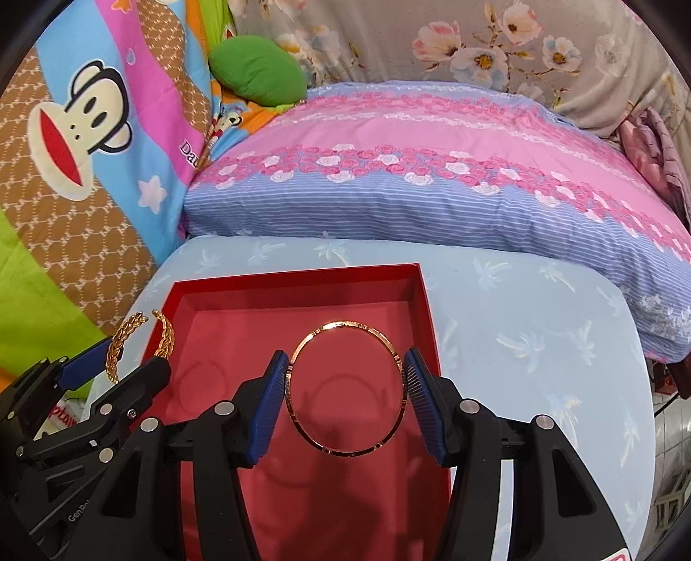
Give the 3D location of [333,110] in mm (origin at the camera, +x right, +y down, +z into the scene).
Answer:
(-35, -478, 593)

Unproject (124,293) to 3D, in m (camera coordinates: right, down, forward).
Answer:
(-0.314, 0.004, 0.282)

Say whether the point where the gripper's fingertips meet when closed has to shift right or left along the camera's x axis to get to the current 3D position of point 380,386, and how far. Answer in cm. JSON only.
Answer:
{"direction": "right", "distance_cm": 2.5}

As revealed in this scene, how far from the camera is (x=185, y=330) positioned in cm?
24.6

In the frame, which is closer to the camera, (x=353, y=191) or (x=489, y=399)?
(x=489, y=399)

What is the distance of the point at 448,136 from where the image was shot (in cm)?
42.7

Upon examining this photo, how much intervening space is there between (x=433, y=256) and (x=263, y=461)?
256 millimetres

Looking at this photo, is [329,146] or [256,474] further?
[329,146]

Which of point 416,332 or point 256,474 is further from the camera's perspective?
point 416,332

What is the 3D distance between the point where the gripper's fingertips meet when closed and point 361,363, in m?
0.088

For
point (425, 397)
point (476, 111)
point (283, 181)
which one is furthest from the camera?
point (476, 111)

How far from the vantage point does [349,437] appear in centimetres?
17.7

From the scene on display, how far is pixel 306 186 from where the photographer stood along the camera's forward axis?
340mm

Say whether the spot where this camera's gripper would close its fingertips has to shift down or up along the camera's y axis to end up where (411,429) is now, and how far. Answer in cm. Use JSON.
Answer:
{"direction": "down", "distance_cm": 6.5}

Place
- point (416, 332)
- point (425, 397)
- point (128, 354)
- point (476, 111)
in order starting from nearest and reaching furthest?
point (425, 397), point (416, 332), point (128, 354), point (476, 111)

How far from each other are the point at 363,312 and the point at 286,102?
0.745 meters

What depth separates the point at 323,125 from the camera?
503 mm

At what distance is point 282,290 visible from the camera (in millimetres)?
238

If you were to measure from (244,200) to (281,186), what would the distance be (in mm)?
63

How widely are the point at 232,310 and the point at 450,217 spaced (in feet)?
0.892

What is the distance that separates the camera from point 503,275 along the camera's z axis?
25.1 centimetres

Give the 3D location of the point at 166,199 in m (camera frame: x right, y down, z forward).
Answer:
(-0.293, -0.148, 0.344)

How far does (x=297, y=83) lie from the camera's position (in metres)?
0.654

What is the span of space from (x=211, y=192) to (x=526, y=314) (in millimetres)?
463

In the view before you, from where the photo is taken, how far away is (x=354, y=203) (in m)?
0.325

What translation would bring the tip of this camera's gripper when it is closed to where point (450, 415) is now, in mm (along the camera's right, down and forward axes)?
(31, 2, -57)

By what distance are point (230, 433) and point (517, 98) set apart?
106.1cm
